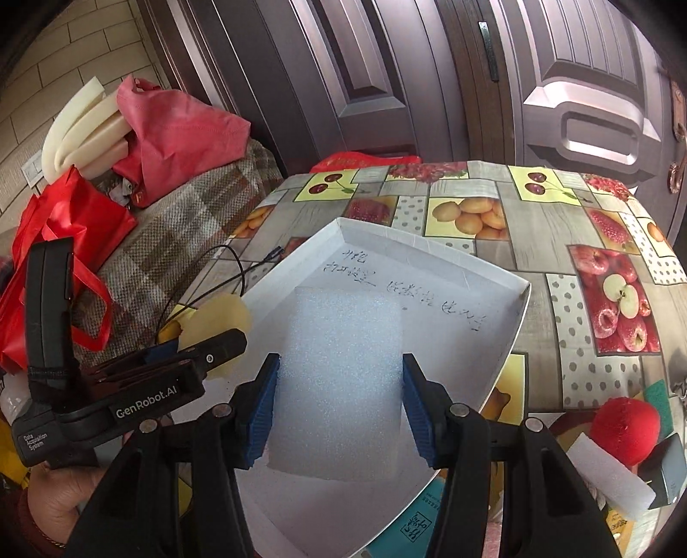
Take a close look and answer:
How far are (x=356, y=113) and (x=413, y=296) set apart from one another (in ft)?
2.169

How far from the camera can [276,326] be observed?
296mm

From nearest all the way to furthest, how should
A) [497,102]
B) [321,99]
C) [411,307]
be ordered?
[411,307] < [497,102] < [321,99]

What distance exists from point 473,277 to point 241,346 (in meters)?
0.221

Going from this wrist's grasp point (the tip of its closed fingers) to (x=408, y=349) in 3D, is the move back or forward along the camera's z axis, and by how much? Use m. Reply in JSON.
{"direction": "forward", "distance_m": 0.105}

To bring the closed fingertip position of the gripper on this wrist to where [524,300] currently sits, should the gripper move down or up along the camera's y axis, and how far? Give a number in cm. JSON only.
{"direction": "up", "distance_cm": 2.8}

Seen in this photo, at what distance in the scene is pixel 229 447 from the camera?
2.49 inches

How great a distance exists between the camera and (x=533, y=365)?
0.184 meters

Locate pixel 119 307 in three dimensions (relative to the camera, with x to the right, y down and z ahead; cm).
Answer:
(-42.4, 3.1, 37.5)

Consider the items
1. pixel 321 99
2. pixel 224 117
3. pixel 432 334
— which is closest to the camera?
pixel 432 334

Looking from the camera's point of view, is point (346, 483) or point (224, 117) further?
point (224, 117)

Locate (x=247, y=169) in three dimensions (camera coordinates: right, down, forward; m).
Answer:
(-0.220, -0.289, 0.556)

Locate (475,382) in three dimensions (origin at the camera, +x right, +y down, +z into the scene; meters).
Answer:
(0.113, 0.077, 0.191)

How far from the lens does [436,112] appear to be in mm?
557

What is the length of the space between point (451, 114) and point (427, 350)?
630 millimetres

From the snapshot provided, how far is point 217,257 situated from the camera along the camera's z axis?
446 millimetres

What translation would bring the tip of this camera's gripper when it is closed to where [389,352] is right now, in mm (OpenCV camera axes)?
(21, -9, -15)

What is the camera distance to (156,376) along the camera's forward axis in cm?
9.3

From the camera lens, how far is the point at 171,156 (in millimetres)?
409

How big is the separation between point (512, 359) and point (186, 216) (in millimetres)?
600

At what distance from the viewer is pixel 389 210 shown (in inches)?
15.48

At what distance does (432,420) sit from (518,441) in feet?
0.102

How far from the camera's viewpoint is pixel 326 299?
0.433 ft

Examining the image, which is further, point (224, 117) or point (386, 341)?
point (224, 117)

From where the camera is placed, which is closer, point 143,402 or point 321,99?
point 143,402

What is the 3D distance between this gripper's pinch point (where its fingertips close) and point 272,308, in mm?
206

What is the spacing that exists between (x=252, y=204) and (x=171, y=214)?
0.660 ft
